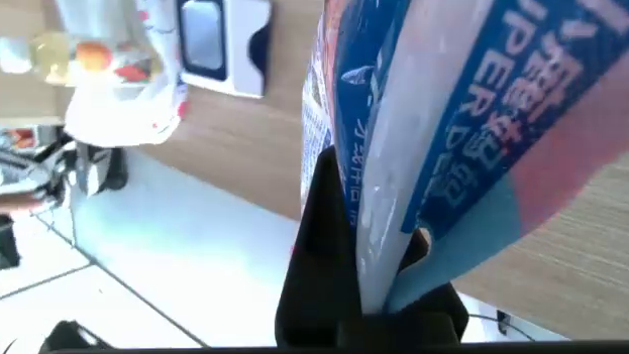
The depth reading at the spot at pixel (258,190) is 0.44 m.
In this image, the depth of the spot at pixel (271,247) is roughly 1.57 m.
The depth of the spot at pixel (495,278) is 0.29 m.
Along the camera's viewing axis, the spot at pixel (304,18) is 0.35 m out.
